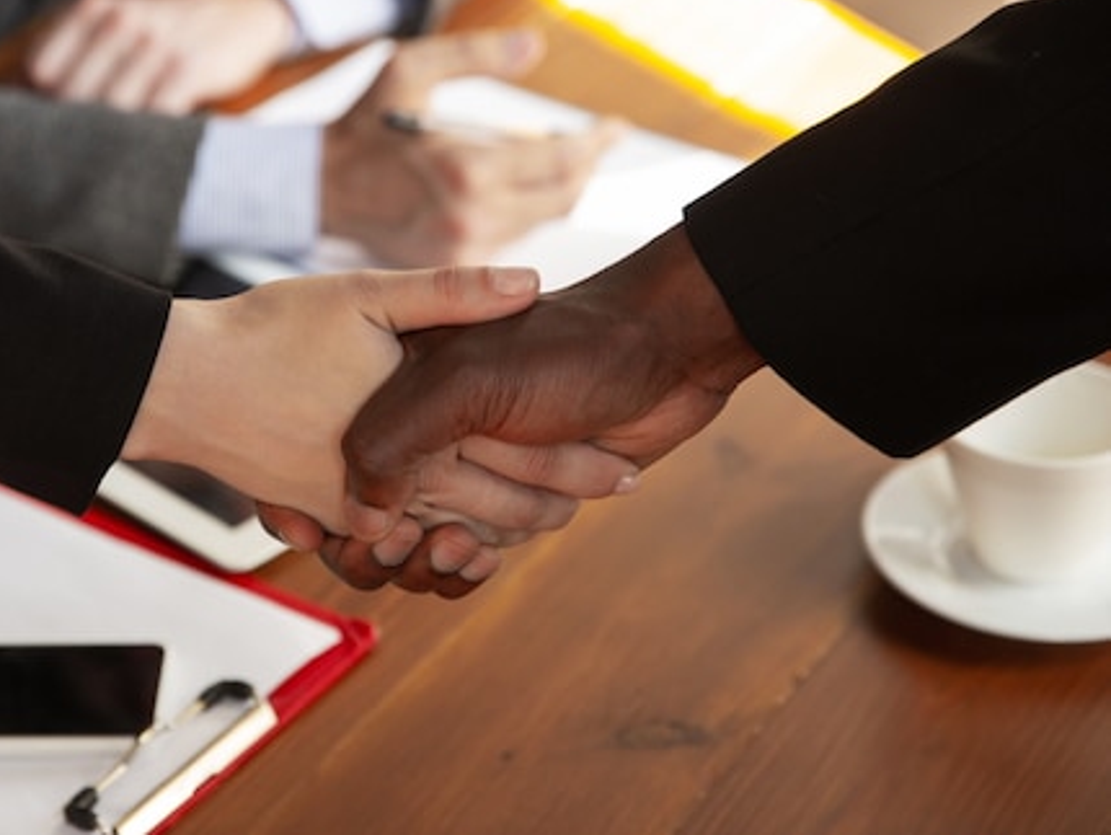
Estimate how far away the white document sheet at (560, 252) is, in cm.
182.5
